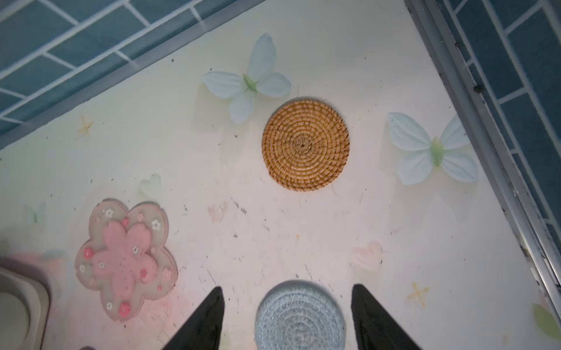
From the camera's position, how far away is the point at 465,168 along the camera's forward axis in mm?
230

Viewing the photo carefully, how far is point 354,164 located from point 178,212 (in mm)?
243

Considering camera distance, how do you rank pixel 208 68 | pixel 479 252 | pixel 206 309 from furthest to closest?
1. pixel 208 68
2. pixel 479 252
3. pixel 206 309

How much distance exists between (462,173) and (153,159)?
0.399 meters

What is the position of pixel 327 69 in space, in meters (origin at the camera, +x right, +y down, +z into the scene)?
(0.059, -0.135, 0.256)

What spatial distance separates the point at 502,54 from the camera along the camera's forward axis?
231 millimetres

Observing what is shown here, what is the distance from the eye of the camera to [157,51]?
29.5cm

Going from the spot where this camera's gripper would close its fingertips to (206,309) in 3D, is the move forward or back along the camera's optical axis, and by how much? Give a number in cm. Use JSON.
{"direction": "back", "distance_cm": 1.8}

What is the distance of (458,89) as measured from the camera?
9.51 inches

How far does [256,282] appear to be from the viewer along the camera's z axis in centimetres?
25.3

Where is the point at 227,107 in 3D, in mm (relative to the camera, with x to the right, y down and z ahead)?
(-77, -95, 272)

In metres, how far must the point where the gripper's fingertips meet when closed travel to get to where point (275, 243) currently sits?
0.160

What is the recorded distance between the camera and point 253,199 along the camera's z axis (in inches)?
10.22

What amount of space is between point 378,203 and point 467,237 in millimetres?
103

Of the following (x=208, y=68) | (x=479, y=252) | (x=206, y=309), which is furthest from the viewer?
(x=208, y=68)

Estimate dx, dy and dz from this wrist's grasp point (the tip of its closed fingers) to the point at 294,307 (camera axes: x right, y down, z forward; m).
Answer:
(0.014, 0.096, 0.149)

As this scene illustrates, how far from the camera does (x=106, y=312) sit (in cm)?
28.1

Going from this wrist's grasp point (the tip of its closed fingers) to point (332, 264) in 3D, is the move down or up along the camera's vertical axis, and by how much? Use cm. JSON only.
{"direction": "down", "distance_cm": 4.4}

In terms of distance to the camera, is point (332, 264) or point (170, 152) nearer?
point (332, 264)

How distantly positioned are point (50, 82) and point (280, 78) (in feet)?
1.115

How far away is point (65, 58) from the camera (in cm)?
26.8

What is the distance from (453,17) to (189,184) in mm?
411

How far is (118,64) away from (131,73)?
0.075ft

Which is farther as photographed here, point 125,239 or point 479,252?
point 125,239

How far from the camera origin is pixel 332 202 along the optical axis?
24.5cm

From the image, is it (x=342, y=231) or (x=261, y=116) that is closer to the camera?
(x=342, y=231)

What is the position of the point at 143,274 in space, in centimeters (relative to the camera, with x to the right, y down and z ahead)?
(-19.6, 12.2, 27.6)
